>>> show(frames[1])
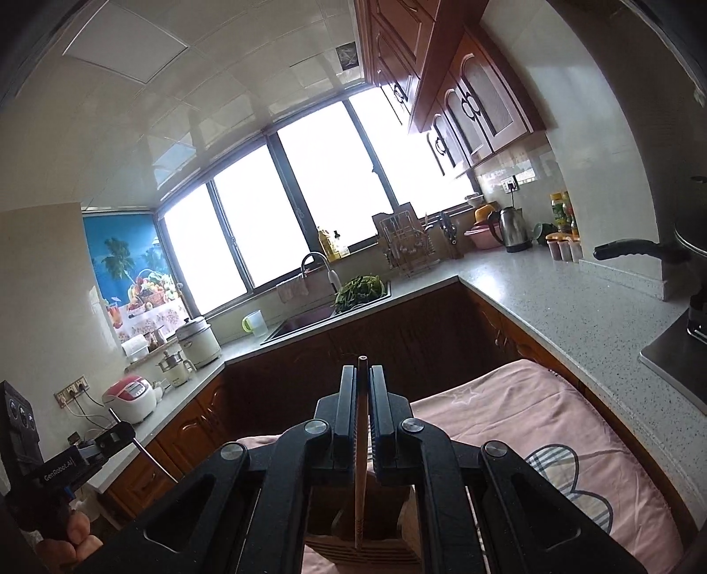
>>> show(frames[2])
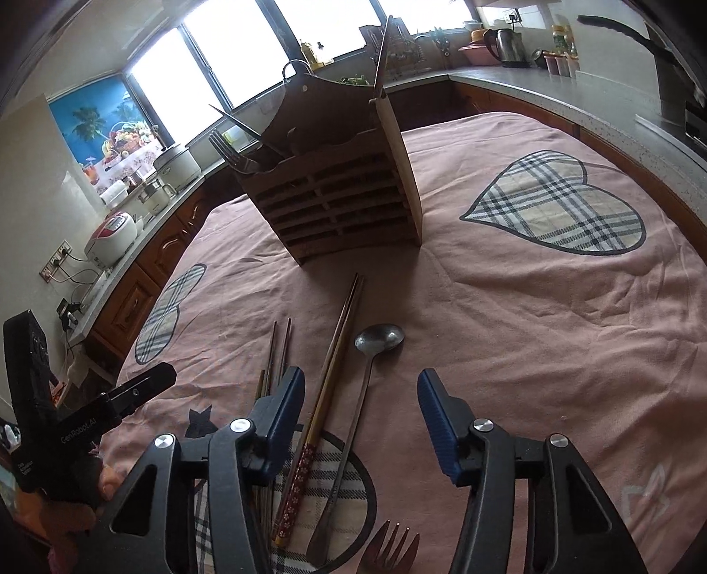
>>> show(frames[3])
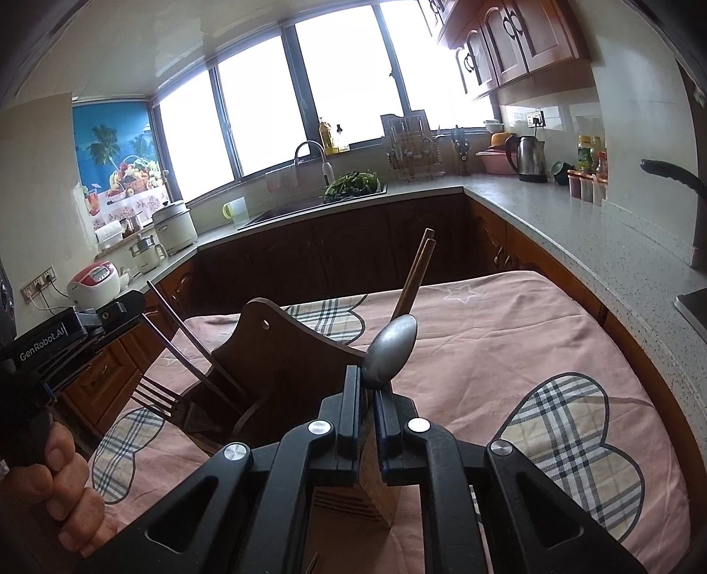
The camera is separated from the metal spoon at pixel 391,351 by 0.11 m.
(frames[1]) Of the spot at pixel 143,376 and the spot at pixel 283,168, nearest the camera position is the spot at pixel 143,376.
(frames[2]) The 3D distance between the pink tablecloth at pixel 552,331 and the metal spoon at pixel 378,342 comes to 0.12 m.
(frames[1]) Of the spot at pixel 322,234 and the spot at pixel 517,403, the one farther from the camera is the spot at pixel 322,234.
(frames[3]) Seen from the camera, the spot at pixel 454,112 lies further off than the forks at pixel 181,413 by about 1.27 m.
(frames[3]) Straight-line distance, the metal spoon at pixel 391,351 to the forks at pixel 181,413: 0.16 m.
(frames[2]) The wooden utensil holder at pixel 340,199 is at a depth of 0.23 m.
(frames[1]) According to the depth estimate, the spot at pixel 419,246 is 1.60 m from the camera.
